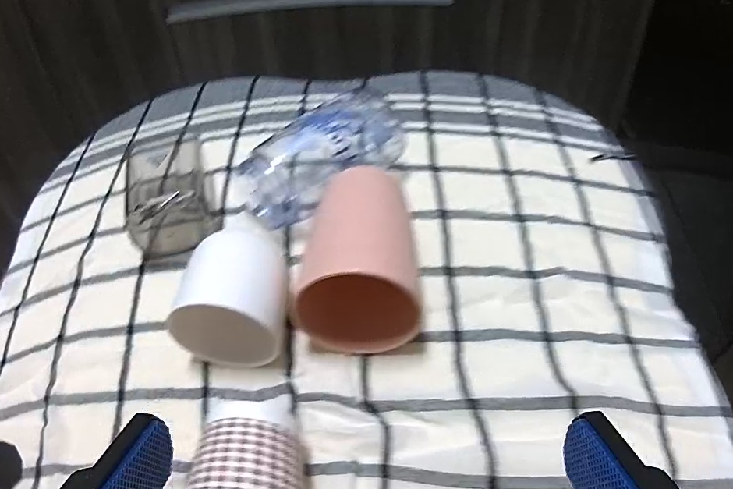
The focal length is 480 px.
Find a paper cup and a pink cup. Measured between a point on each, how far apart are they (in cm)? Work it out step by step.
Paper cup: at (228, 316), depth ≈ 24.7 cm
Pink cup: at (366, 263), depth ≈ 24.5 cm
Gap across the image ≈ 7.9 cm
Depth gap = 24.7 − 24.5 = 0.2 cm
Straight-line distance = √(gap across the image² + depth gap²) = √(7.9² + 0.2²) = 7.9 cm
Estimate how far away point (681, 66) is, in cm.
65.3
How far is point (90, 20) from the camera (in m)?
0.83
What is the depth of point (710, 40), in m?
0.55
